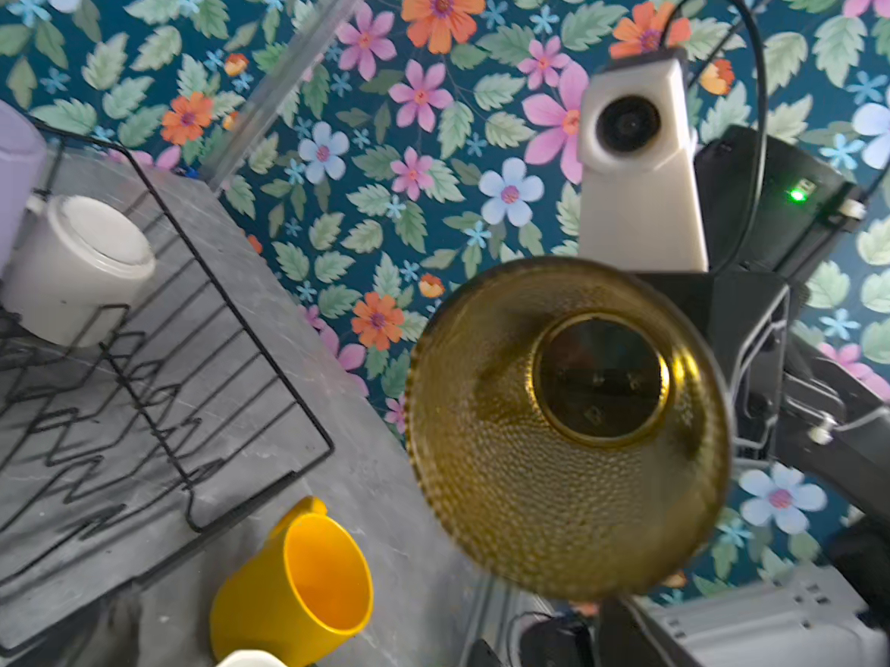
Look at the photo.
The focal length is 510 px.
[request] If the white mug at (x=83, y=267) were pushed farther away from the gripper in the camera view, which side of the gripper would it end up on, left or right?
1: left
2: right
[reply] 1
[request] Quick one: tapping the white mug at (x=83, y=267) to move it farther from the glossy yellow ceramic mug at (x=295, y=602). left or right side, as seen in the image?
1: right
2: left
[reply] 1
[request] To move the glossy yellow ceramic mug at (x=295, y=602) to the centre of the picture, should it be slid right or left?
1: right
2: left
[reply] 1
